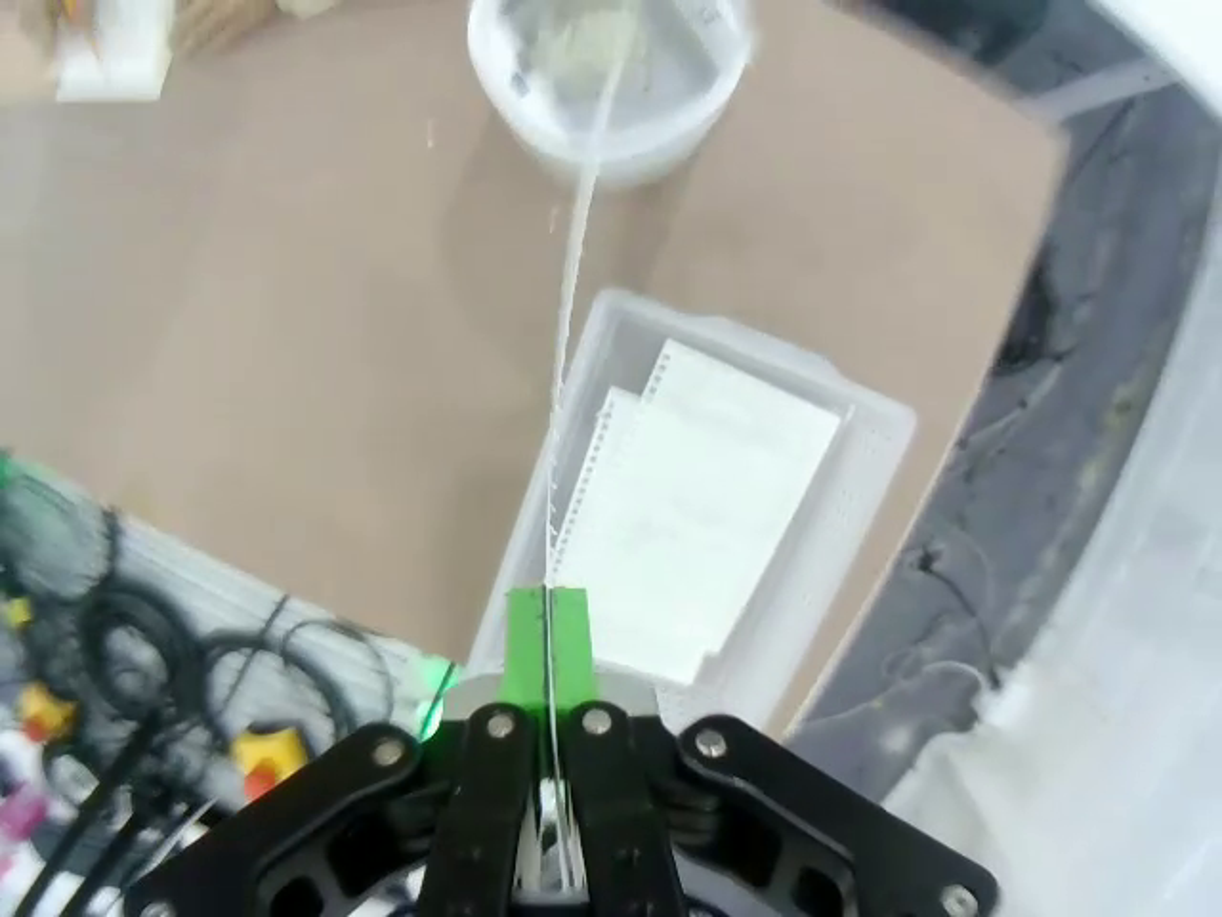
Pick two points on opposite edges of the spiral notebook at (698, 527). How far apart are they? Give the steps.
Actual size ≈ 15.8 cm
Endpoints: (580, 474), (771, 561)
Size in the image = √((771 - 580)² + (561 - 474)²) = 210 px
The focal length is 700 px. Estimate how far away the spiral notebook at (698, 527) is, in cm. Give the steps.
Depth = focal length × actual size / size in the image = 700 × 15.8 / 210 = 52.7 cm
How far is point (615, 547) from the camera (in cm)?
51.3
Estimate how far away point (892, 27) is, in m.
0.409
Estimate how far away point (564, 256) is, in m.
0.458
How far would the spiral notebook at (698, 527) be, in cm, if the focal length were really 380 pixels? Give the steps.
Depth = focal length × actual size / size in the image = 380 × 15.8 / 210 = 28.6 cm
